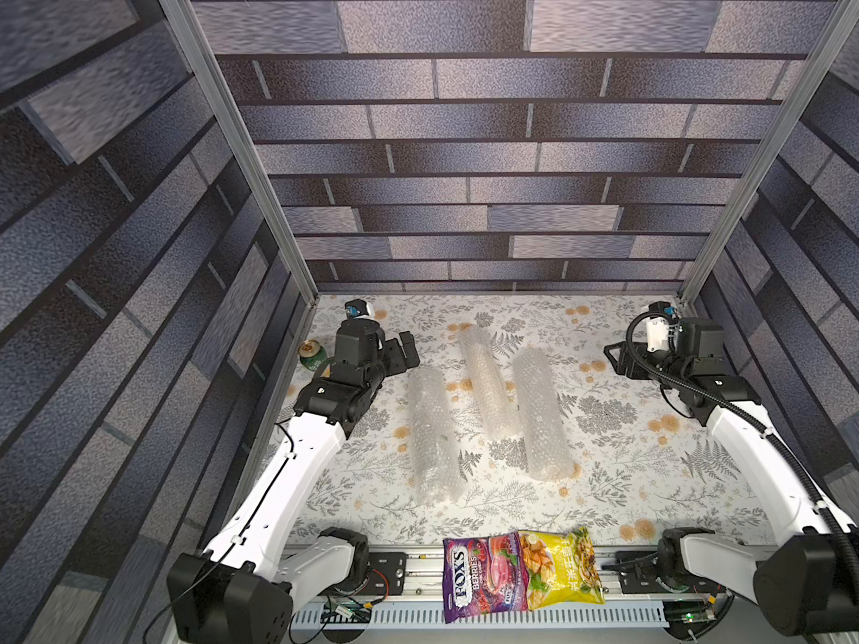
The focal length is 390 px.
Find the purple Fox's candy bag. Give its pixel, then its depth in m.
(482, 574), 0.730 m
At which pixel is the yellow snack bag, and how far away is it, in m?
(562, 569), 0.724 m
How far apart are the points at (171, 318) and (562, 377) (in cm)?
85.7
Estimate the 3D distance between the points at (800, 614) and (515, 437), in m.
0.586
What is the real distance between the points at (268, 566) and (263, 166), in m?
0.893
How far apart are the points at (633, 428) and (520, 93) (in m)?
0.807
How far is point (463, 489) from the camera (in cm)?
86.1
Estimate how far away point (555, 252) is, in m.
1.160
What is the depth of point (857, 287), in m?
0.703
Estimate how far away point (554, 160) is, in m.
0.953
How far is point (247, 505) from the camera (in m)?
0.430
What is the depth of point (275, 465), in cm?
46.1
